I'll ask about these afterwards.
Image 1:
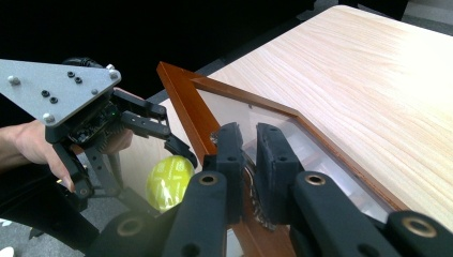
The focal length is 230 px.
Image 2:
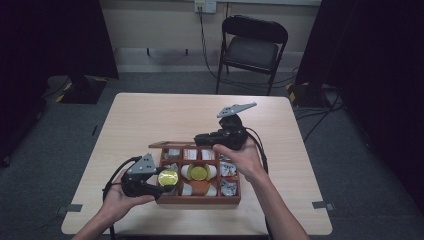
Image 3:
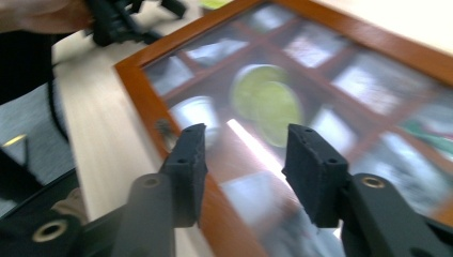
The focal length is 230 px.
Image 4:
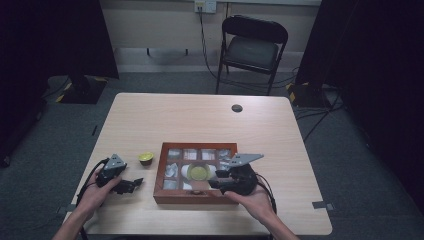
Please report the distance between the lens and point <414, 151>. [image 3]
14.2cm
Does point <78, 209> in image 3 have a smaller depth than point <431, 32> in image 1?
Yes
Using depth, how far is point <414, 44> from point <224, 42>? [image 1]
88.2cm
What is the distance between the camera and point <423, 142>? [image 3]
14.2cm
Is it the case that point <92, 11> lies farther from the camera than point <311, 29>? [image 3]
Yes
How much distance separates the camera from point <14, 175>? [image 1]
35.4cm
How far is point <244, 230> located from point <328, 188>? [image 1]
3.7cm
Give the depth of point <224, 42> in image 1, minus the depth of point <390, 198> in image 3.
110.2cm
